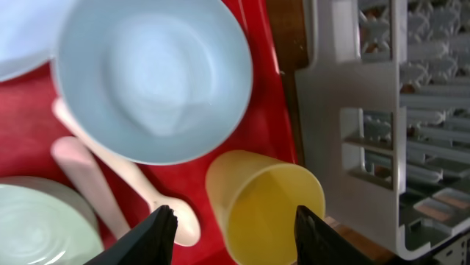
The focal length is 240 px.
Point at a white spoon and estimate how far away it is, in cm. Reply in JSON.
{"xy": [72, 157], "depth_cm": 17.8}
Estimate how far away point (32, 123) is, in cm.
16.8
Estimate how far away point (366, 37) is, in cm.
24.8
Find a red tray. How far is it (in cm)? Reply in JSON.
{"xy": [31, 129], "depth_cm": 16.9}
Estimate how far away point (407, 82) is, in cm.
28.9
